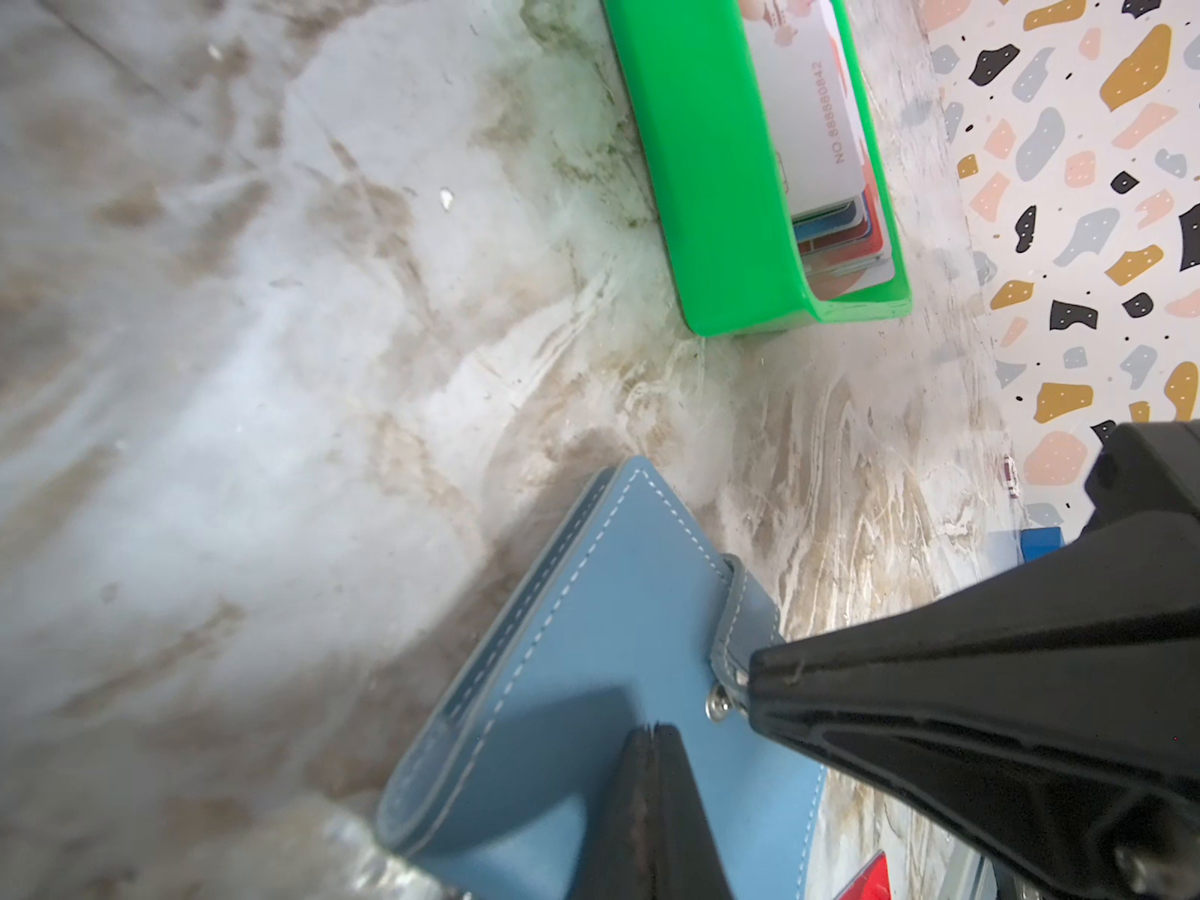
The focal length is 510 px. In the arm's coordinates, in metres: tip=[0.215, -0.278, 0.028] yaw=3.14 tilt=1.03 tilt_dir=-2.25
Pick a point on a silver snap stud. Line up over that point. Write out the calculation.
Silver snap stud: at (716, 705)
Where the gripper would land: (596, 739)
Offset right in the image ≈ 0.014 m
Offset up in the image ≈ 0.006 m
Image right, in the arm's axes = (cos(yaw), sin(yaw)) = (cos(3.14), sin(3.14)) = (-1.000, 0.002)
Image up, in the arm's axes = (-sin(yaw), cos(yaw)) = (-0.002, -1.000)
Move = offset right × image right + offset up × image up = 0.014 × (-1.000, 0.002) + 0.006 × (-0.002, -1.000) = (-0.014, -0.006) m
Goal = tip + move = (0.215, -0.278) + (-0.014, -0.006) = (0.201, -0.284) m
Length of the move = √((-0.014)² + (-0.006)²) = 0.015 m
Lined up before the move (within 0.02 m)? 0.015 < 0.02, so yes
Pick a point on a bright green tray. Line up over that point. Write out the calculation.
Bright green tray: at (687, 155)
Where the gripper would land: (596, 739)
Offset right in the image ≈ 0.009 m
Offset up in the image ≈ 0.132 m
Image right, in the arm's axes = (cos(yaw), sin(yaw)) = (cos(3.14), sin(3.14)) = (-1.000, 0.002)
Image up, in the arm's axes = (-sin(yaw), cos(yaw)) = (-0.002, -1.000)
Move = offset right × image right + offset up × image up = 0.009 × (-1.000, 0.002) + 0.132 × (-0.002, -1.000) = (-0.009, -0.132) m
Goal = tip + move = (0.215, -0.278) + (-0.009, -0.132) = (0.206, -0.410) m
Length of the move = √((-0.009)² + (-0.132)²) = 0.132 m
Lined up before the move (within 0.02 m)? 0.132 ≥ 0.02, so no
